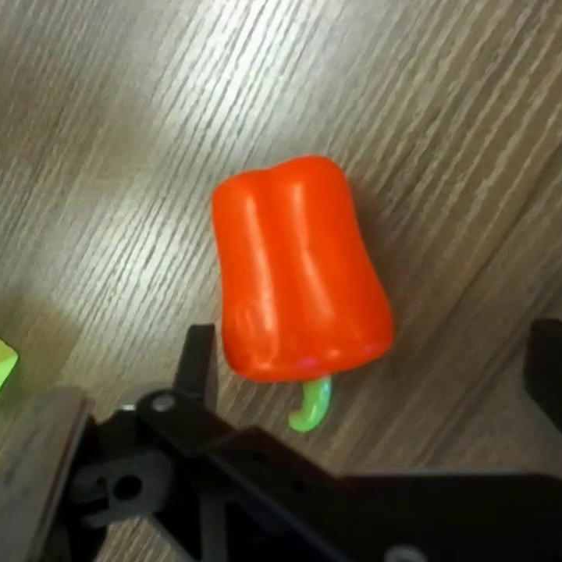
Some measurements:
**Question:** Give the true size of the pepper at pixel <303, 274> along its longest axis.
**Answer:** 2.6 inches

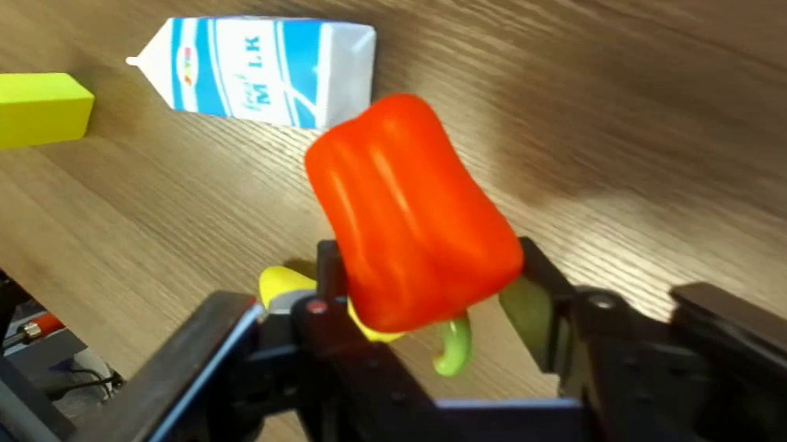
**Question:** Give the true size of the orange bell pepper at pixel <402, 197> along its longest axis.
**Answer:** 2.2 inches

